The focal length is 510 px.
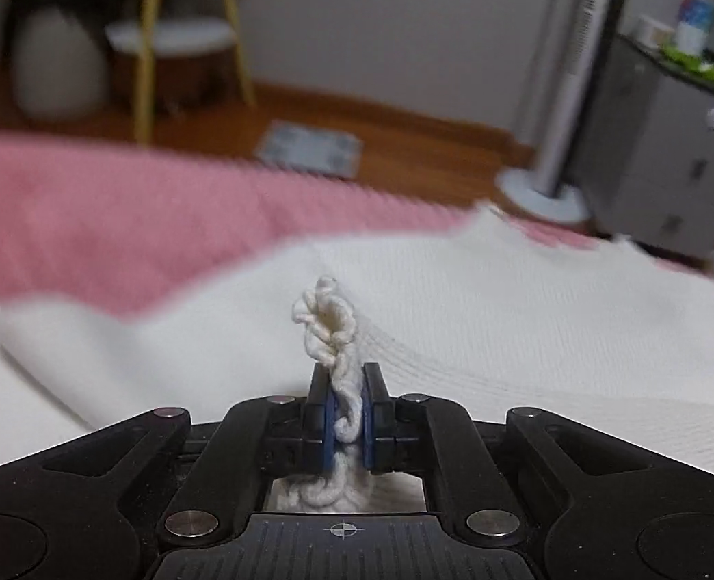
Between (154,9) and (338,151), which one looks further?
(338,151)

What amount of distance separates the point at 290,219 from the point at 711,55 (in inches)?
59.14

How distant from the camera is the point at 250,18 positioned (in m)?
1.474

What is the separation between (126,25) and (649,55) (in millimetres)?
1476

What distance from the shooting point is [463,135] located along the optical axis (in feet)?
5.317

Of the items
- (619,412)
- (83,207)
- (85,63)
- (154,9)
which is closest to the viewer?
(619,412)

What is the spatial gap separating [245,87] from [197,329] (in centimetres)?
154.2

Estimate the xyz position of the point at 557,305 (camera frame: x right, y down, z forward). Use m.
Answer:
(0.117, 0.010, 0.284)

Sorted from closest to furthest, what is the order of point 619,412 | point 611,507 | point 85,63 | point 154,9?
point 611,507
point 619,412
point 154,9
point 85,63

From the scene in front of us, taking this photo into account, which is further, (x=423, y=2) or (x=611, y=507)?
(x=423, y=2)

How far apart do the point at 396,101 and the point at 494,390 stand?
152.5 cm

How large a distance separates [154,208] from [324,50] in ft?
4.621

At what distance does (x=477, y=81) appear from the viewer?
1.516 meters

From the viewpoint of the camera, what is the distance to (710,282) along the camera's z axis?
321mm

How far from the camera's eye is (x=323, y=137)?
1512 millimetres

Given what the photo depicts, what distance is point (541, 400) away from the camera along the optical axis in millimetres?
235

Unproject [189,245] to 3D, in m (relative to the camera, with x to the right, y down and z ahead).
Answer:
(-0.098, -0.025, 0.288)

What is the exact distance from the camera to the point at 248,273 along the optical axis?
0.260 meters

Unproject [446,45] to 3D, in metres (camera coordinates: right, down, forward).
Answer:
(0.285, -0.760, 1.458)

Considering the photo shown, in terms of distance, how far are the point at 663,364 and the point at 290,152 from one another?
128.8 cm

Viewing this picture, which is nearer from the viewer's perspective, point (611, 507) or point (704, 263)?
point (611, 507)

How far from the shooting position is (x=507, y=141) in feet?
5.273

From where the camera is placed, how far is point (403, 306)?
0.264 metres
